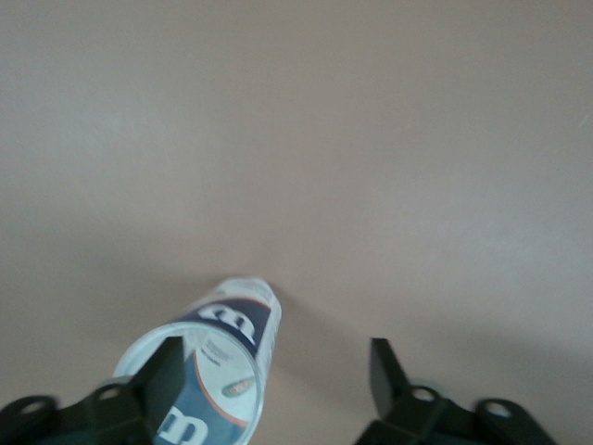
Depth of the point at (72, 248) from the viewer in inches? Roughly is fine. Number only. -> 15
Depth of the point at (240, 353) from the viewer in inches? Roughly is fine. Number only. -> 9
Depth of the point at (196, 282) from the viewer in inches? Roughly is fine. Number only. -> 15
Depth of the point at (274, 158) from the viewer in inches? Roughly is fine. Number only. -> 15
Depth of the point at (546, 220) from the viewer in inches? Roughly is fine. Number only. -> 15
